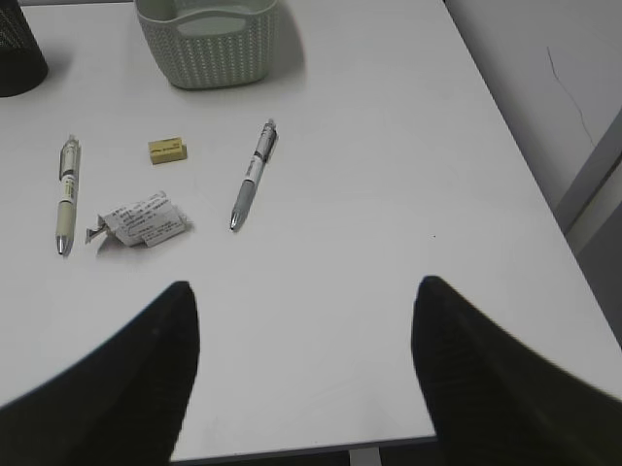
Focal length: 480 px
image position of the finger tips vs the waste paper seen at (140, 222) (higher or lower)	Lower
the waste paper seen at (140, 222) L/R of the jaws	Left
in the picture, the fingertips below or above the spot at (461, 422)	Above
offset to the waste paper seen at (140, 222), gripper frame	13.0 cm left; 9.1 cm down; 25.0 cm forward
